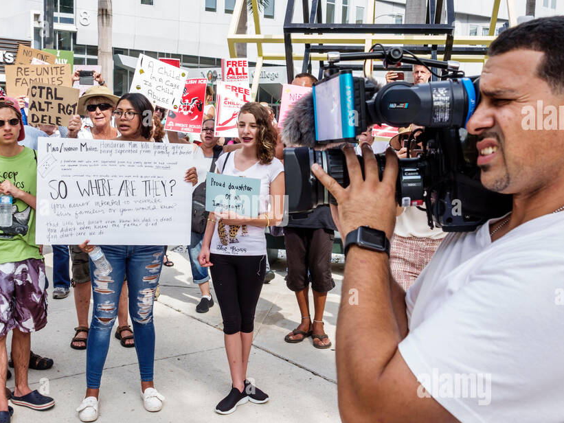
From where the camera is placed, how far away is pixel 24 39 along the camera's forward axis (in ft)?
99.1

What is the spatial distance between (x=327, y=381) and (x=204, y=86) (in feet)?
14.6

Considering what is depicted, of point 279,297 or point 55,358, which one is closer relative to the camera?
point 55,358

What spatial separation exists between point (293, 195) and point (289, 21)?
9.08 ft

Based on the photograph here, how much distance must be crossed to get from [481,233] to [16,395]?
11.8 ft

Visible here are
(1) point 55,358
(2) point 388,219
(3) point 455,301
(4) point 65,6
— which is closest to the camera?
(3) point 455,301

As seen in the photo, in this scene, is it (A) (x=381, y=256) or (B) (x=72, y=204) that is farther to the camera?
(B) (x=72, y=204)

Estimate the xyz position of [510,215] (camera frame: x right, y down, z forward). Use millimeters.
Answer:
(477, 9, 1341)

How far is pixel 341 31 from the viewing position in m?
3.91

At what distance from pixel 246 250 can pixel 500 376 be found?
3.22 metres

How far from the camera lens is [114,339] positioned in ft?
17.7

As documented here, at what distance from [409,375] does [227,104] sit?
602 cm

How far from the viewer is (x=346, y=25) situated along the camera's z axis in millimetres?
3903

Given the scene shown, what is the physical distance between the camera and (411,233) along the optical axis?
13.4 ft

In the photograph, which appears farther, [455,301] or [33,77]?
[33,77]

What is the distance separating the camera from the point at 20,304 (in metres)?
3.84

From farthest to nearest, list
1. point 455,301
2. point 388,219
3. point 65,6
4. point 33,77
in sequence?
point 65,6 → point 33,77 → point 388,219 → point 455,301

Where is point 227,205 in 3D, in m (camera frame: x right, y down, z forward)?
(-0.38, -0.04, 4.36)

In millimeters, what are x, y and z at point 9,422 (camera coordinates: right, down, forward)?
(-1641, 1271, 3644)

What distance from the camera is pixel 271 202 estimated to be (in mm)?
4376

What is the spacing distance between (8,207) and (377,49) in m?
2.99

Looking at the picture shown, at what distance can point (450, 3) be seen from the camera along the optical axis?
4029mm

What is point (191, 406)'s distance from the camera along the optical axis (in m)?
4.15
